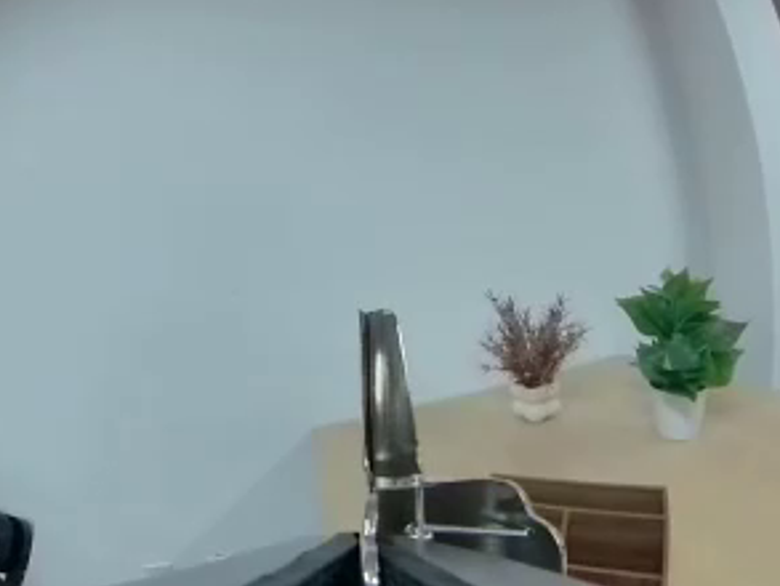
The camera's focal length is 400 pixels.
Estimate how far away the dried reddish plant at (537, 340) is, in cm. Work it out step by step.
True size ~ 19.6 cm
Endpoints: (486, 337), (579, 344)
Size in the image = sqrt((579 - 486)**2 + (344 - 337)**2) = 93 px
Distance from the camera = focal length * true size / size in the image = 400 * 19.6 / 93 = 84.3 cm
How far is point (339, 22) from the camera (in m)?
0.91
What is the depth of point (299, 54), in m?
0.91
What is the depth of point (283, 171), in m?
0.94
